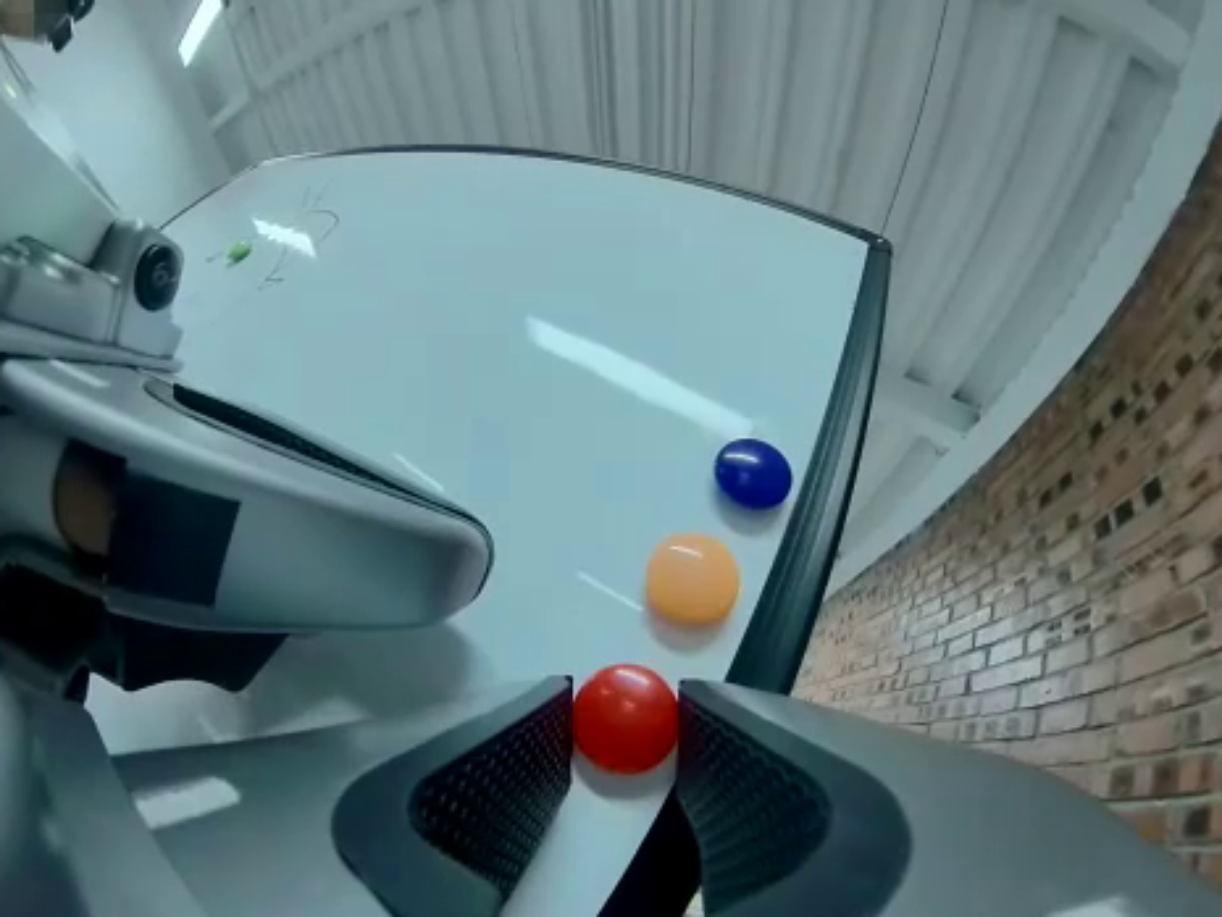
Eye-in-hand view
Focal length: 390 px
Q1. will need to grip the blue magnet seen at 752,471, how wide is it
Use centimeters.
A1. The blue magnet seen at 752,471: about 3 cm.

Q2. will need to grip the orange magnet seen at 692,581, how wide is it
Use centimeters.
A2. The orange magnet seen at 692,581: about 3 cm.

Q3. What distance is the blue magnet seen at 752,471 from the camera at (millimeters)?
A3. Maybe 138 mm.

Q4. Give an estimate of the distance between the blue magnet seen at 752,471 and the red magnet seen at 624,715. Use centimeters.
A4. Just about 9 cm.

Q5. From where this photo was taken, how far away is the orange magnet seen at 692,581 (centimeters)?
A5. It's about 12 cm away.

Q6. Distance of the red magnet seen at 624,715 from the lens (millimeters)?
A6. Depth: 108 mm.

